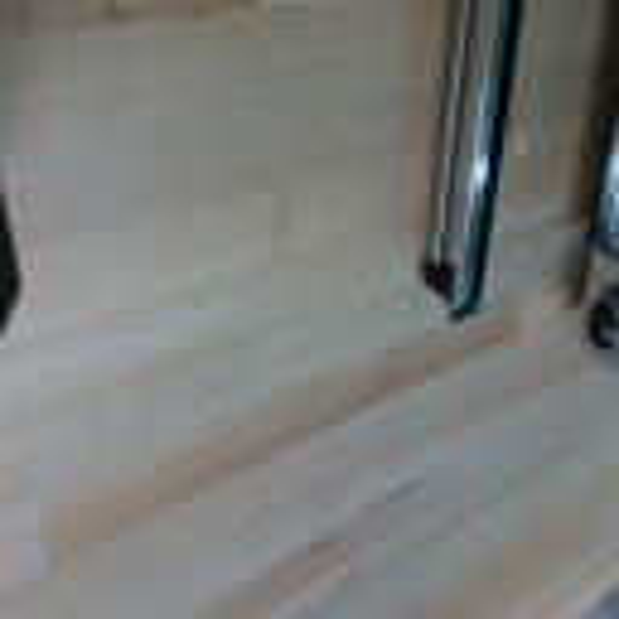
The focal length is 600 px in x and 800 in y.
nearest pick (the spot at pixel (x=321, y=36), the spot at pixel (x=331, y=461)) = spot at pixel (x=321, y=36)
camera depth of the spot at pixel (x=558, y=147) (inches) = 18.8
the shiny dark bar @ (x=471, y=157) observed depth (inches) = 15.9
